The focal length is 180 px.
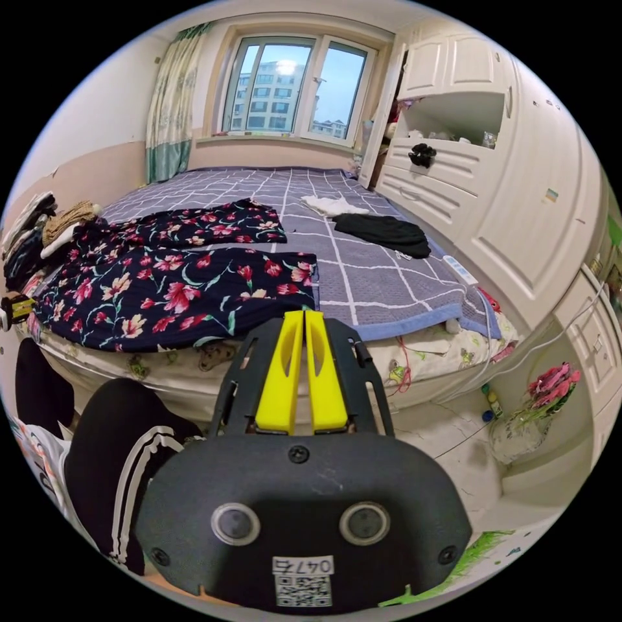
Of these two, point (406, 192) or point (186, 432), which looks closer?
point (186, 432)

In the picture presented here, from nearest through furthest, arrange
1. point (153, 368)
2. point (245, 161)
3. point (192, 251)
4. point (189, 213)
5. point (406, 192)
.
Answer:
point (153, 368), point (192, 251), point (189, 213), point (406, 192), point (245, 161)

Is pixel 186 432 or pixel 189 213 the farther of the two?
pixel 189 213

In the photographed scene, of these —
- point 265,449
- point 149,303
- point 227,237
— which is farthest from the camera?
point 227,237

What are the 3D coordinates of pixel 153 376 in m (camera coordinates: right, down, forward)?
(-0.289, 0.111, 0.243)

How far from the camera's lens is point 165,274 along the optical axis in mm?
359

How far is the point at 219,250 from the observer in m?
0.450

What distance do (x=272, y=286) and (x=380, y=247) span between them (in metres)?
0.487

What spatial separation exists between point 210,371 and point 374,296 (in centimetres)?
40.7

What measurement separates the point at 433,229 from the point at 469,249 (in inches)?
11.53

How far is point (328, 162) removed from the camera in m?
1.720

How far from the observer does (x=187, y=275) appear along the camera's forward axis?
37.3cm

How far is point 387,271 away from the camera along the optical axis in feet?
1.808

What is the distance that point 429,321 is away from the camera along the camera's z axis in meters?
0.372

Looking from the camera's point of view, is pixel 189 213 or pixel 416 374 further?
pixel 189 213

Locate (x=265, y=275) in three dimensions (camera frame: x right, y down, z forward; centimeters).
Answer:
(-11.7, -9.7, 43.4)

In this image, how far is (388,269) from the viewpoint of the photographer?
0.557 metres

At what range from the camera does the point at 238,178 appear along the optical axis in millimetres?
1307

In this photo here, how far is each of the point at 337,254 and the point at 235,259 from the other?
320mm

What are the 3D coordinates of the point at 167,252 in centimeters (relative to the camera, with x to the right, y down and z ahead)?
(-42.9, -18.5, 41.7)

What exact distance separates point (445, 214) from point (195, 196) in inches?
57.15

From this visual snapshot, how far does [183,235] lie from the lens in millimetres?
505

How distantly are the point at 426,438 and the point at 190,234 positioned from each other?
141.8cm
